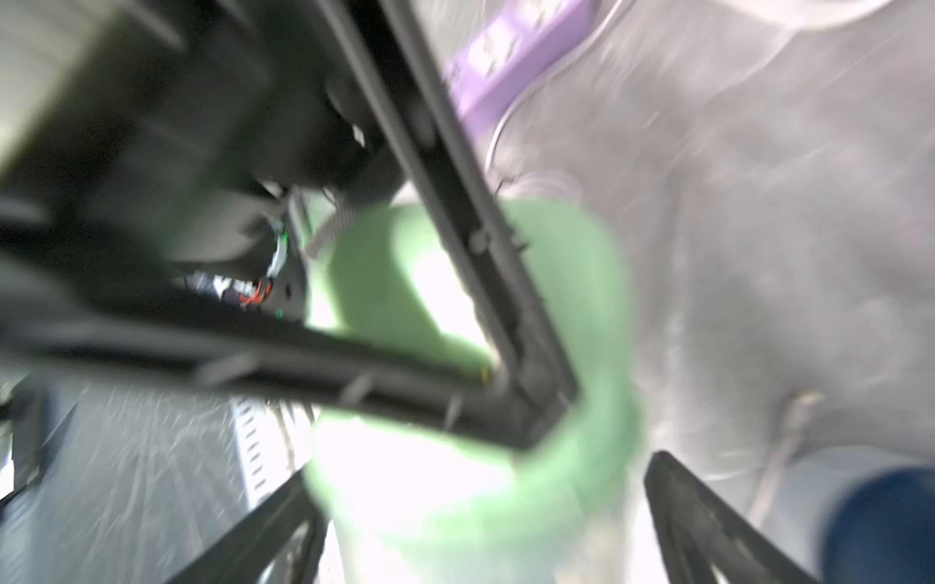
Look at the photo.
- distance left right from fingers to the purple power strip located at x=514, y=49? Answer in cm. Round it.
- 2 centimetres right
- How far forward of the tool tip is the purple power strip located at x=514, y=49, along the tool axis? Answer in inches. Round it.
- approx. 10 inches
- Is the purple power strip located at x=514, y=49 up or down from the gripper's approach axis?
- up
